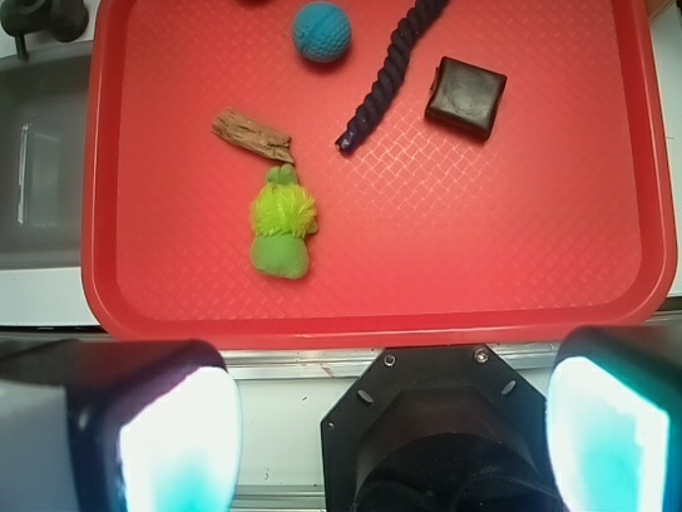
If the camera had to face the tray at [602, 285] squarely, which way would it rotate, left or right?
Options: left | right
right
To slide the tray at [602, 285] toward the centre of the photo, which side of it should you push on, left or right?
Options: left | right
right
